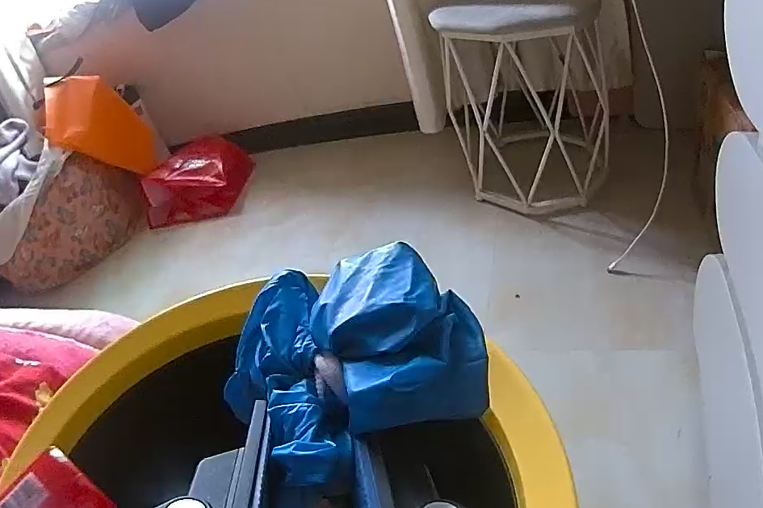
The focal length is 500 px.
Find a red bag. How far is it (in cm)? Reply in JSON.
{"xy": [202, 180], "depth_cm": 143.8}
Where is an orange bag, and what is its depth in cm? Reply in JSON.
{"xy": [85, 118], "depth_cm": 135.1}
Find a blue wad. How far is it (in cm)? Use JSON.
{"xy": [368, 354], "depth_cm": 10.6}
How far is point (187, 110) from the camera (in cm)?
158.1
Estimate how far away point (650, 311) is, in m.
0.712
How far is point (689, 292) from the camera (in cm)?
69.7
